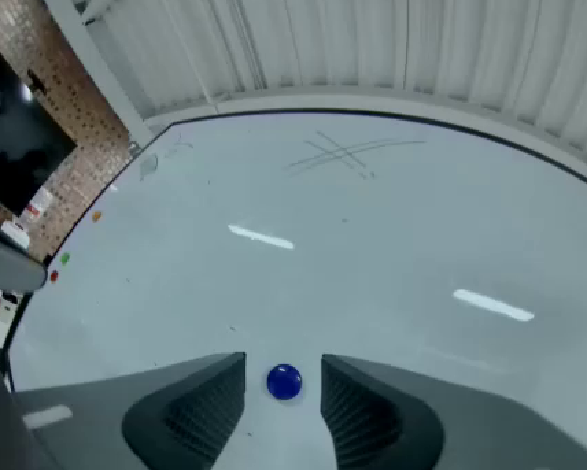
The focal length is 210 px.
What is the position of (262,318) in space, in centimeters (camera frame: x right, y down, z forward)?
(-2.9, 8.0, 18.7)

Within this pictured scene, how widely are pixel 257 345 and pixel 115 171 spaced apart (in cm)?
283.6

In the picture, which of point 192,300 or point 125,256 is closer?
point 192,300

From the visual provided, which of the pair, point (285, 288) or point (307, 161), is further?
point (307, 161)

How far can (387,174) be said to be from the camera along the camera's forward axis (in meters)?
0.270

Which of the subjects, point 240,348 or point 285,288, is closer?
point 240,348

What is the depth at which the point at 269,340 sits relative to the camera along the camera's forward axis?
174mm

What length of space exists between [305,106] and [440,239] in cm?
155.9

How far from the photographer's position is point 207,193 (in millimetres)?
320

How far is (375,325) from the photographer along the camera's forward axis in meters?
0.165

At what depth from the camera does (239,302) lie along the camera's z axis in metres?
0.201

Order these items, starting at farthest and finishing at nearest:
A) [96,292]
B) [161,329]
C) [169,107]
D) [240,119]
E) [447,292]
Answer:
[169,107], [240,119], [96,292], [161,329], [447,292]

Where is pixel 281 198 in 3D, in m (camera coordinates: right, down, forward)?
(-0.016, -0.050, 0.279)

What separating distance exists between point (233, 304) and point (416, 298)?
0.178m

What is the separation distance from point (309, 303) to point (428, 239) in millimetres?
145

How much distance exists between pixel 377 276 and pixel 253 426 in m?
0.177

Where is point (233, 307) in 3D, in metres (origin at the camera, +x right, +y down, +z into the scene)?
(-0.061, 0.074, 0.198)

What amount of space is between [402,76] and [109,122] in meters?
2.873

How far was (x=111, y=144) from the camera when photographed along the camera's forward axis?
181.1 cm

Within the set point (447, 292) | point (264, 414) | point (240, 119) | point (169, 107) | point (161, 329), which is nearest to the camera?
point (264, 414)

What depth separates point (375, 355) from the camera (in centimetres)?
15.1

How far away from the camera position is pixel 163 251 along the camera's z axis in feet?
0.873

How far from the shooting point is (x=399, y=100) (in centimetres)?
114.9
